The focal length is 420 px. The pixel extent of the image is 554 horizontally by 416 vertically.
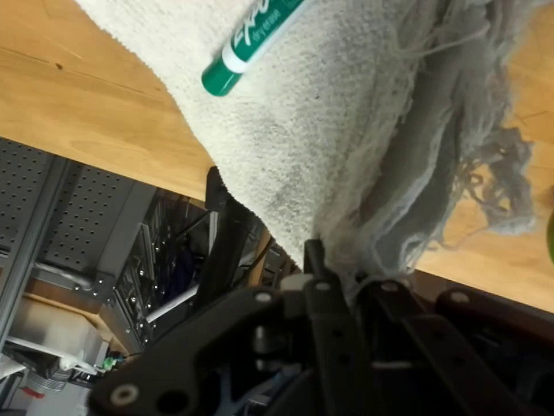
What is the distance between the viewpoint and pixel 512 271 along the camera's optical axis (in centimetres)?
40.9

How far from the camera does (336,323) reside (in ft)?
0.333

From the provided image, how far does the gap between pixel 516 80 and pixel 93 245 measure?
0.980m

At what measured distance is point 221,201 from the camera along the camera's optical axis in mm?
412

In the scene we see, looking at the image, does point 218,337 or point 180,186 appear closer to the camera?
point 218,337

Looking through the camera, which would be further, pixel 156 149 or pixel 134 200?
pixel 134 200

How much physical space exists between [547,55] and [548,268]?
0.797 ft

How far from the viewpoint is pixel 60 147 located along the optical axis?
42.8cm

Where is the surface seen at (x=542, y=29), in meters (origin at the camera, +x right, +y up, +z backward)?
(0.121, 0.081, -0.200)

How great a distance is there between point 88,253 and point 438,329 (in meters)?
1.022

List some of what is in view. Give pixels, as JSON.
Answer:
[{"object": "marker", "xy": [253, 45]}]

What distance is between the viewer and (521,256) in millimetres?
383

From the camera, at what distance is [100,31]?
10.63 inches

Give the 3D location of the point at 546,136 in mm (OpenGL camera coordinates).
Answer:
(156, 42, -255)

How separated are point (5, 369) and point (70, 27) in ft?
3.118

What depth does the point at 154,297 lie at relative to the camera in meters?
2.124

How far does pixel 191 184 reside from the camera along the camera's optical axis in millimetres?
425

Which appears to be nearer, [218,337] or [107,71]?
[218,337]
